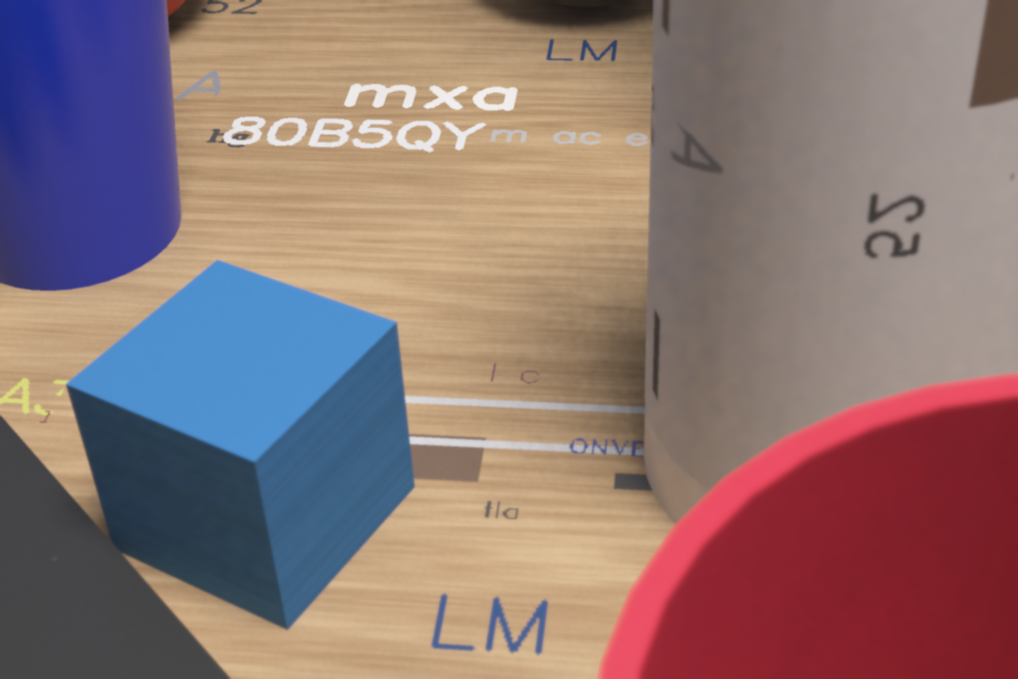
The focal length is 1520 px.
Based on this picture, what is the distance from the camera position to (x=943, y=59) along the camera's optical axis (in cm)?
19.7

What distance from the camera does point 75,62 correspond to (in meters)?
0.301

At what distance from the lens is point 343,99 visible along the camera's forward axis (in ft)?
1.306

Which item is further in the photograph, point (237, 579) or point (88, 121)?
point (88, 121)

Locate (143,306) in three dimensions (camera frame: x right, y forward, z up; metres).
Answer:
(-0.079, 0.331, 0.007)

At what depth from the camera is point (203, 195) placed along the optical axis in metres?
0.365

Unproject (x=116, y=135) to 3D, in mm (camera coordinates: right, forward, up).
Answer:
(-82, 318, 43)

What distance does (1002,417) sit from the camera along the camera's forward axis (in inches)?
5.55

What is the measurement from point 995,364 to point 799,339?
0.033m

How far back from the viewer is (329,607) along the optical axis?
26.2cm

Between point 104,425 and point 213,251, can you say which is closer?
point 104,425

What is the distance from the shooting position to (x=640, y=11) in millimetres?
430

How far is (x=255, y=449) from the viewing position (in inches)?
9.29

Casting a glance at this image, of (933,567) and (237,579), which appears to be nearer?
(933,567)

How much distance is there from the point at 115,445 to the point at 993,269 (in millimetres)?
142

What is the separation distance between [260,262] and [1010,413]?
227 millimetres

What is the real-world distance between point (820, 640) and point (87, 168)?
0.213m
